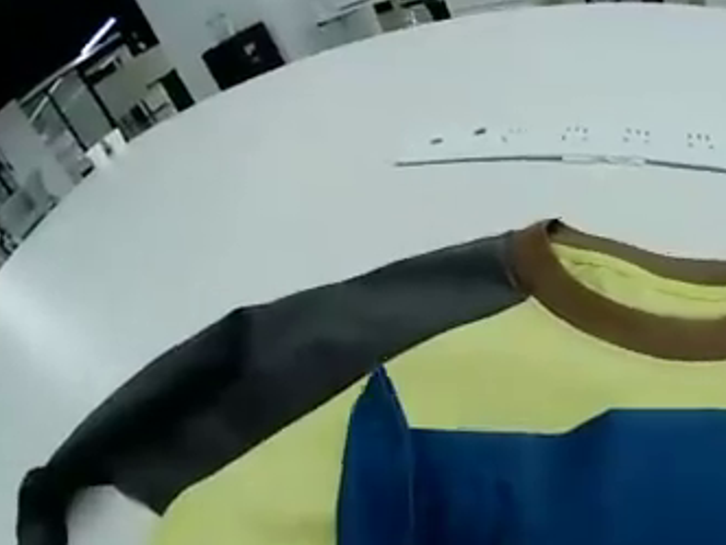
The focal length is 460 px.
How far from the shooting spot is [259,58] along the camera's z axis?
7.400 feet

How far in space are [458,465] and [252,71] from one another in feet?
8.324

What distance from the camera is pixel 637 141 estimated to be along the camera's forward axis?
25.9 cm

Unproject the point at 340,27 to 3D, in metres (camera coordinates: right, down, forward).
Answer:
(-0.162, -1.447, 2.424)

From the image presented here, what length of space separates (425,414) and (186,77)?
3042mm

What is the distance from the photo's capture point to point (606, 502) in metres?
0.109

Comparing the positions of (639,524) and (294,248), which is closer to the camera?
(639,524)

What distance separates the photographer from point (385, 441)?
153 millimetres

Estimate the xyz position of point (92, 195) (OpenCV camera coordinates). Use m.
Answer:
(-0.685, -0.224, 1.021)

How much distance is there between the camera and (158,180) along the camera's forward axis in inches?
27.70

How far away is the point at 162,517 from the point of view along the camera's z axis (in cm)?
18.1

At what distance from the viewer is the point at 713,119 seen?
0.839 feet

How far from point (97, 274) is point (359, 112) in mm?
361

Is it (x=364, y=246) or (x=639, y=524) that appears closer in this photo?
(x=639, y=524)

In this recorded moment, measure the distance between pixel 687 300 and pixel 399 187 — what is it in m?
0.209

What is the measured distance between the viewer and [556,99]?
34.8 cm

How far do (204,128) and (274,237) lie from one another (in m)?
0.648

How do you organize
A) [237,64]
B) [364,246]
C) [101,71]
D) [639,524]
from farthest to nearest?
[101,71] > [237,64] > [364,246] > [639,524]

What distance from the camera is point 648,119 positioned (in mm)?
279

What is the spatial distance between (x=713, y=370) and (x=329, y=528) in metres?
0.150

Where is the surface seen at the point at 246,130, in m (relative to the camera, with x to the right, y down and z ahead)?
(-0.180, -0.223, 0.670)

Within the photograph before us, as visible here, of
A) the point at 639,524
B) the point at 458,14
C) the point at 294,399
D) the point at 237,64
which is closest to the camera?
the point at 639,524

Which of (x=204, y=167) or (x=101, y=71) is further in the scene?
(x=101, y=71)
